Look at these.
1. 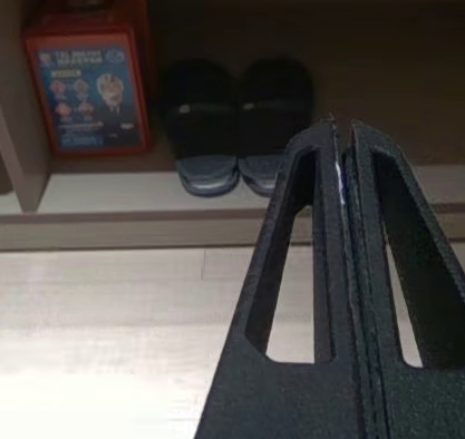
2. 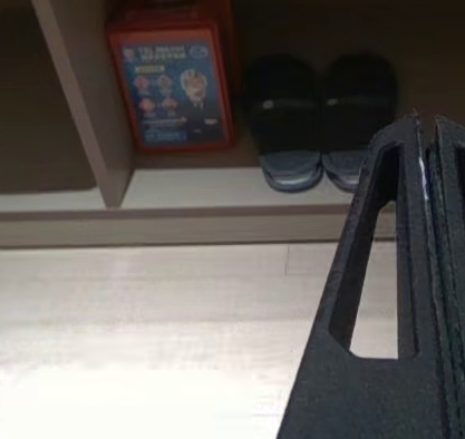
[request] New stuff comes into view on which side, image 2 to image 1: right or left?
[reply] right
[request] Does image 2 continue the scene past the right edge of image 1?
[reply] no
